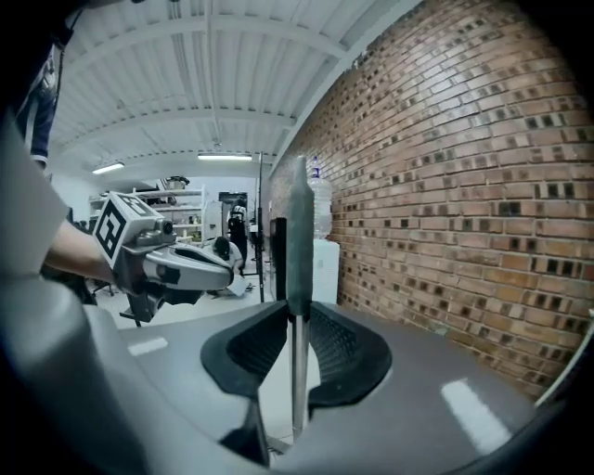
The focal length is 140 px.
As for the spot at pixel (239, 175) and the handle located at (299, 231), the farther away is the spot at pixel (239, 175).
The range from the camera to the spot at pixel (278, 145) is 308 cm.
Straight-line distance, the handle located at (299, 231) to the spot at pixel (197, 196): 415 cm.
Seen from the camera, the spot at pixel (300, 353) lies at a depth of 11 cm.
